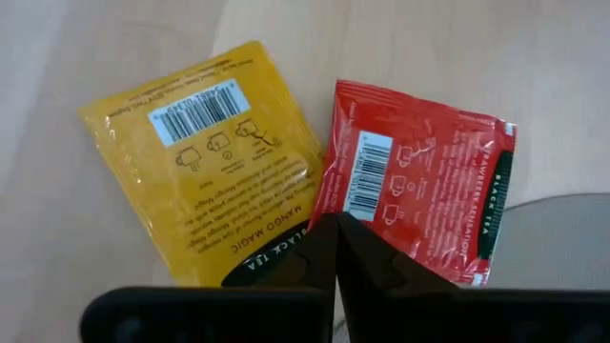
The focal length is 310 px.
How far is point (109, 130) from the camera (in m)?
0.10
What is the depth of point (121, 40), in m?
0.10
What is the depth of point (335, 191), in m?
0.11
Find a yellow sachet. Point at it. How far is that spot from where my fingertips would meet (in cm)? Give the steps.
Where the fingertips would meet: pixel (336, 228), depth ≈ 11.0 cm
Yellow sachet: pixel (206, 151), depth ≈ 10.1 cm
Forward = object depth − fingertip depth = 10.1 − 11.0 = -0.9 cm
Right of the fingertips ≈ -4.3 cm
Down from the fingertips ≈ -2.6 cm
Straight-line distance = √(forward² + right² + down²) = √((-0.9)² + (-4.3)² + (-2.6)²) = 5.1 cm
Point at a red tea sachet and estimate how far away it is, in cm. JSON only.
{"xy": [418, 194], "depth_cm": 11.4}
